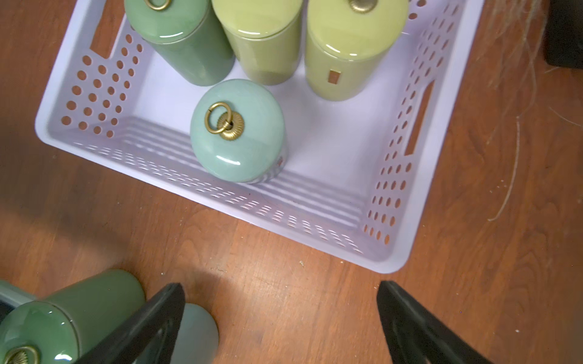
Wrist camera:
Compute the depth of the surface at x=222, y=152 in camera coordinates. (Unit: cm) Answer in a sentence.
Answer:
The surface at x=222, y=152 lies at roughly 15.7 centimeters from the camera.
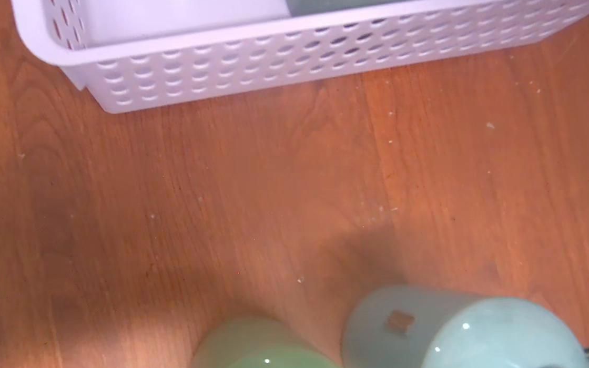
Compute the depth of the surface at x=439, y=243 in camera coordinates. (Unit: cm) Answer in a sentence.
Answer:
The surface at x=439, y=243 lies at roughly 26.7 centimeters from the camera.
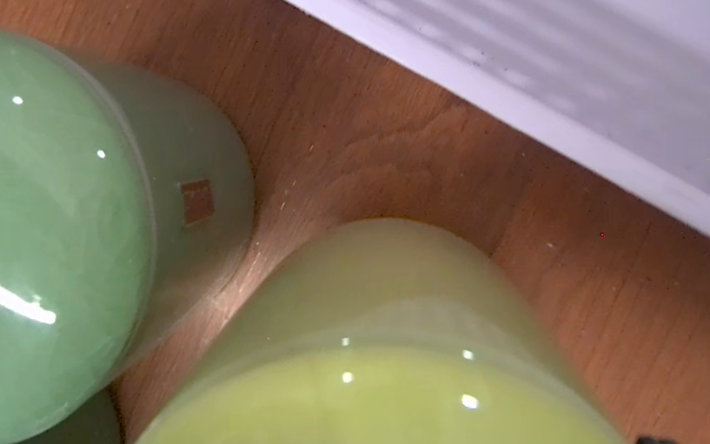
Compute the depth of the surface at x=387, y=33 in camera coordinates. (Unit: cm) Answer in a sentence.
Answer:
The surface at x=387, y=33 lies at roughly 10.6 centimeters from the camera.
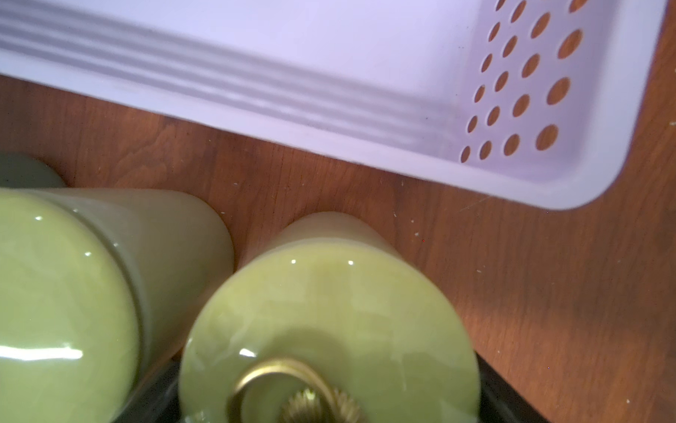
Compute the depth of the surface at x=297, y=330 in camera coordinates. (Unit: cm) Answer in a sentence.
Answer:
The surface at x=297, y=330 lies at roughly 6.1 centimeters from the camera.
